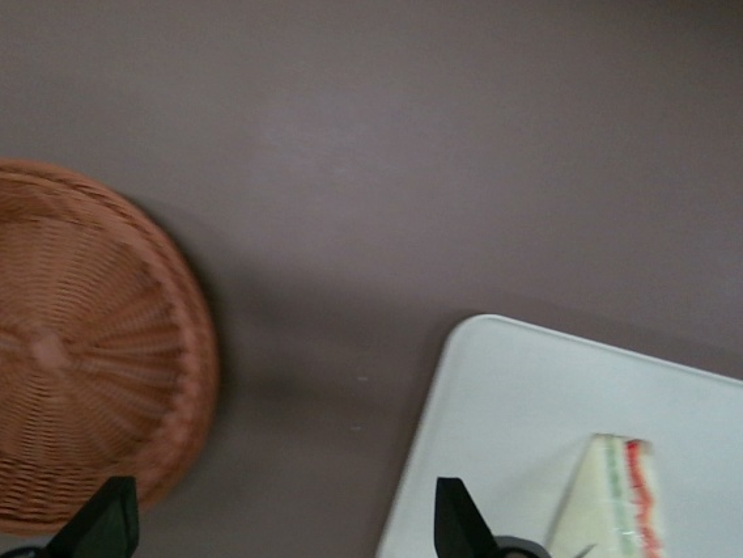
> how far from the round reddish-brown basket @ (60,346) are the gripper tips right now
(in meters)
0.330 m
